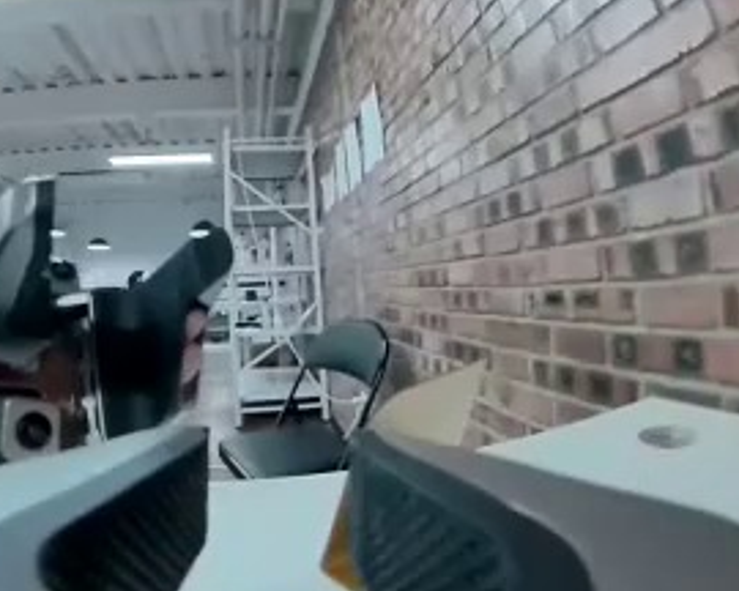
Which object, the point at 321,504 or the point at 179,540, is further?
the point at 321,504

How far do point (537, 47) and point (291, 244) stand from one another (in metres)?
2.692

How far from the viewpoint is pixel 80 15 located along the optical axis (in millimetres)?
1879

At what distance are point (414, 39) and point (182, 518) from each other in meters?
1.266

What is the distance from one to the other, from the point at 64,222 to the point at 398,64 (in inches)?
182.70

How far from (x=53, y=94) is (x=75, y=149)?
894 mm

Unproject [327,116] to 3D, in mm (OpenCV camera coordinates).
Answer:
(-230, -1067, 2314)

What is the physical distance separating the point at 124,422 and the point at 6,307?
88 mm

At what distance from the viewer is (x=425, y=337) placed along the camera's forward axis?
1220 mm

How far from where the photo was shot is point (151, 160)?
12.990 feet

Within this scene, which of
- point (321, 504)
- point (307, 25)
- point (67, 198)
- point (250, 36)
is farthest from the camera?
point (67, 198)

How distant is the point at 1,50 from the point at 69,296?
4.044m

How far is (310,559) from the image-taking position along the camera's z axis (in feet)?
0.823

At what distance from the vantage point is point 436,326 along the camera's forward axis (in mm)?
1153

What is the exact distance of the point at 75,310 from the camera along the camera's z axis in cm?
19.1

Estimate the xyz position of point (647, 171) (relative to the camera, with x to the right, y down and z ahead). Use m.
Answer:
(0.361, -0.144, 0.485)

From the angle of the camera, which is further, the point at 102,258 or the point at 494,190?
the point at 102,258

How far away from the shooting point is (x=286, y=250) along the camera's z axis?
124.79 inches

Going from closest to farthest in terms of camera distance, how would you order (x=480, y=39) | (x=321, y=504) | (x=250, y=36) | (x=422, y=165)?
(x=321, y=504), (x=480, y=39), (x=422, y=165), (x=250, y=36)

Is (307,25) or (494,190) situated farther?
(307,25)

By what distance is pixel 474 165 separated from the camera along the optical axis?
885 mm

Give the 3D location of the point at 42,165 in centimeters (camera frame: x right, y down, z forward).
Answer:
(-385.9, -145.6, 378.2)

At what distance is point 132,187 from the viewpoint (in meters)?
4.211
